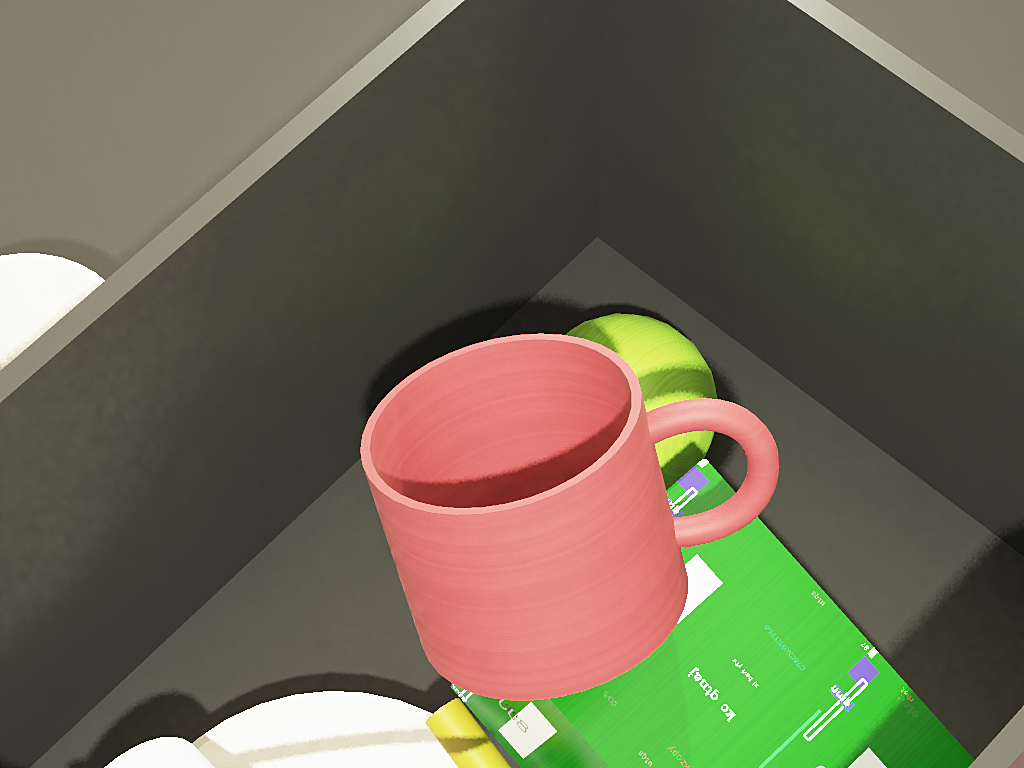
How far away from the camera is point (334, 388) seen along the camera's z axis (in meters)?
1.023

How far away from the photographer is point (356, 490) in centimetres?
107.3

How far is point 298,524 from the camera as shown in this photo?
3.498ft

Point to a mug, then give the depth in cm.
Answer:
(561,549), 84.9 cm

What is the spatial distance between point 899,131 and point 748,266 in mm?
146

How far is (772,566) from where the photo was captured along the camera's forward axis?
0.949m

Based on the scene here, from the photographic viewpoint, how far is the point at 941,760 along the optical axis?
94.1 cm

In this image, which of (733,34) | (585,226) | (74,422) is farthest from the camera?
(585,226)

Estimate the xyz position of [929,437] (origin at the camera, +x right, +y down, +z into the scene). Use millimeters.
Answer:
(154, 20, 1046)

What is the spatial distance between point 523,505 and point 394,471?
76 millimetres

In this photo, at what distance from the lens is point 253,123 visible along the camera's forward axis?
45.85 inches

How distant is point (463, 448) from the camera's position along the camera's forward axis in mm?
924

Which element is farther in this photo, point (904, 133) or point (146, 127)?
point (146, 127)

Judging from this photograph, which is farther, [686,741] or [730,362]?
[730,362]

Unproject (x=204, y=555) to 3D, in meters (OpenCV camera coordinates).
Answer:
(-0.111, 0.062, 1.023)

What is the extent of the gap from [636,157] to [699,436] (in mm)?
110

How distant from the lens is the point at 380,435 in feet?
2.920

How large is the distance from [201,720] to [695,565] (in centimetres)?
20.2
